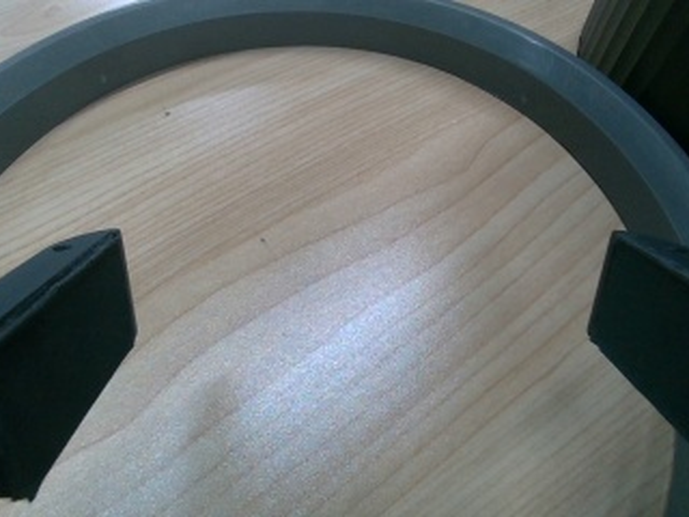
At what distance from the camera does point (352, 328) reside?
137mm

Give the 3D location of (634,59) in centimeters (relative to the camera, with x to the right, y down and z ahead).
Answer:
(9.6, -6.6, 15.5)

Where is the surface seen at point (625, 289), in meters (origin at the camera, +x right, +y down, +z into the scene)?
(0.051, 0.006, 0.085)

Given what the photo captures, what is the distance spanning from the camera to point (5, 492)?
0.06 metres

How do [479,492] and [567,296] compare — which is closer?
[479,492]

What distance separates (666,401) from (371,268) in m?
0.09

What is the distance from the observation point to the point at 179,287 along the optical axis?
143mm

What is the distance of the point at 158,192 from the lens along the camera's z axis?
0.524 ft

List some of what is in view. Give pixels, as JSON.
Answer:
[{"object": "ring", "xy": [311, 26]}]

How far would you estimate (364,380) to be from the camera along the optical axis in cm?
13.0

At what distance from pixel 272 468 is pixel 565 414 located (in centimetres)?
7.9

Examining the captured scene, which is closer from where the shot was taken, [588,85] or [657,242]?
[657,242]

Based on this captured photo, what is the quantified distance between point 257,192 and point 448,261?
0.224 ft

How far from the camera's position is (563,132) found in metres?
0.17

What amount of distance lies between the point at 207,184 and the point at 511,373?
0.12 m

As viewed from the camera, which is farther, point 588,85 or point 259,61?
point 259,61

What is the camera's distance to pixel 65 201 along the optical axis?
157mm

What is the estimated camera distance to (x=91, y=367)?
0.249 feet
